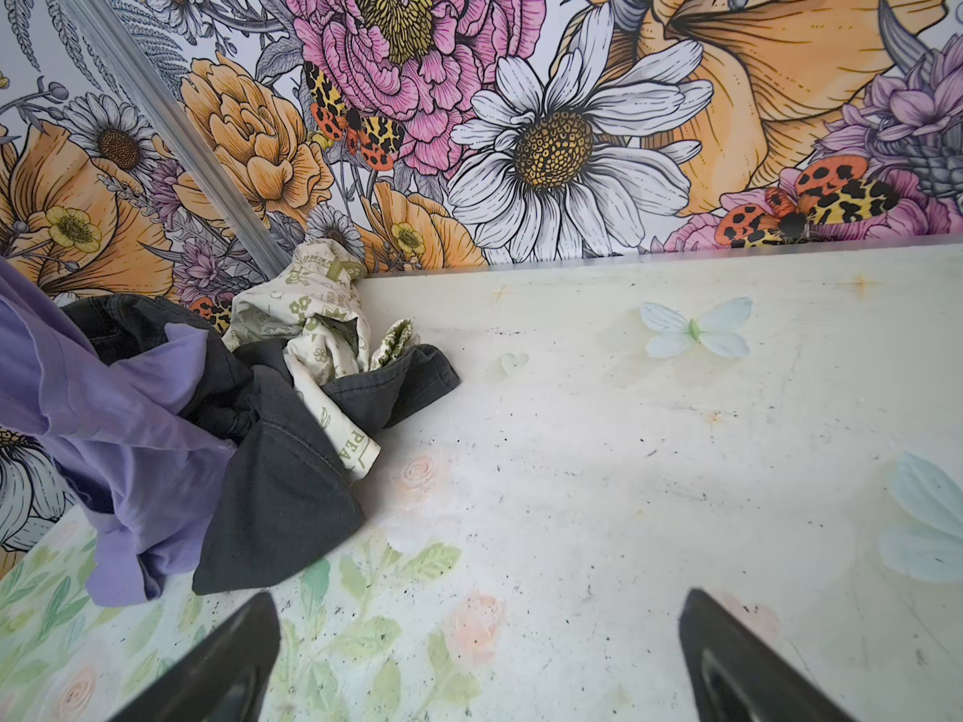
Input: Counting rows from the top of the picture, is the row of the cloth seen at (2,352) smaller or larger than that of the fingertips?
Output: Smaller.
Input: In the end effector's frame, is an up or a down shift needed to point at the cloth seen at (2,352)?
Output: Down.
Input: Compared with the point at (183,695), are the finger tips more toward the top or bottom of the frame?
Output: Top.
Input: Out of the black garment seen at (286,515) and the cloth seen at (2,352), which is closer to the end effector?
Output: The black garment.
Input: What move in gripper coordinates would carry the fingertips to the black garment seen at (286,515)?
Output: Left: 17.4 cm, then down: 18.5 cm, then forward: 22.4 cm.
